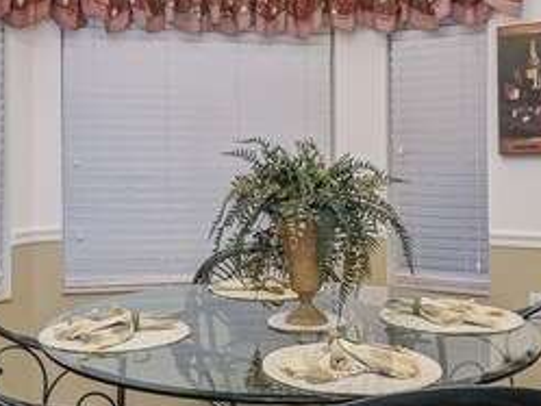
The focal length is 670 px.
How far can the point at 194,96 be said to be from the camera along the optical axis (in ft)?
10.9

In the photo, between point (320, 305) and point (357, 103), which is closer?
point (320, 305)

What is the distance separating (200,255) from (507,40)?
70.1 inches

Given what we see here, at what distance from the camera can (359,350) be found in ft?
5.48

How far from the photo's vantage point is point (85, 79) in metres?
3.19

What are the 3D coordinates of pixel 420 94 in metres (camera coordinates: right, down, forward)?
(0.75, -0.55, 3.38)

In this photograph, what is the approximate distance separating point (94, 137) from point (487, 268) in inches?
78.7

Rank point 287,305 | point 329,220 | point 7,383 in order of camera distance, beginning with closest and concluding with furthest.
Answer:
point 329,220 < point 287,305 < point 7,383

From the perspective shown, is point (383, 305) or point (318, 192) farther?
point (383, 305)

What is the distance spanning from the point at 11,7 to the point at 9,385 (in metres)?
1.67

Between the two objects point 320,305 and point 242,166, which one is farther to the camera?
point 242,166

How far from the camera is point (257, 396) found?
4.79 feet

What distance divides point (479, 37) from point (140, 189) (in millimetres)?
1804

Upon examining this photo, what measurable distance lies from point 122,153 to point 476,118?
1730 mm

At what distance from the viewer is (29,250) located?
3.11 meters

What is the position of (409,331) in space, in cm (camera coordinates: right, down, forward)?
(39, 35, 194)

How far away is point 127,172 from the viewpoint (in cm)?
329

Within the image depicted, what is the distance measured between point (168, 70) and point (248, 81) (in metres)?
0.41

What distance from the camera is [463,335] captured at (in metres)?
1.92

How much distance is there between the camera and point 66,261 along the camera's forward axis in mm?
3236

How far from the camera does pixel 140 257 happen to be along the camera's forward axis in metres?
3.34

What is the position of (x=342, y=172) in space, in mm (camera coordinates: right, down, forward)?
(195, -88, 1864)

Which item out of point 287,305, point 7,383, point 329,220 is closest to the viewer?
point 329,220
